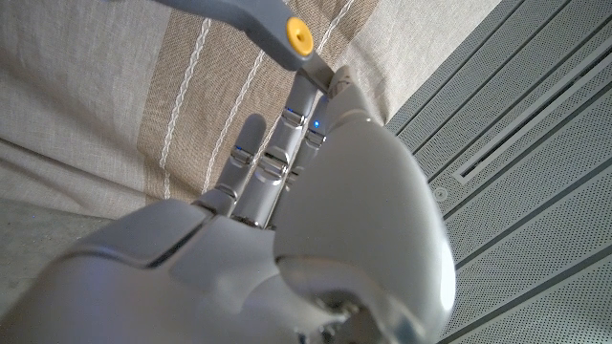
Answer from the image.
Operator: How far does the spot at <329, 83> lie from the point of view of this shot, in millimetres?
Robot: Looks like 116 millimetres.
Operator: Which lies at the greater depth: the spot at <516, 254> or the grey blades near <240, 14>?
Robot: The spot at <516, 254> sits farther back.
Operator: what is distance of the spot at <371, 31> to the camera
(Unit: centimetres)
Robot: That's 47.9 centimetres.
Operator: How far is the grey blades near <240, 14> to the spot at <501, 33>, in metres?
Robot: Around 1.629 metres.
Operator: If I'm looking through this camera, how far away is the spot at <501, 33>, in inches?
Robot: The spot at <501, 33> sits about 44.5 inches away.
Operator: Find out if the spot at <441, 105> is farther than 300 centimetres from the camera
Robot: no
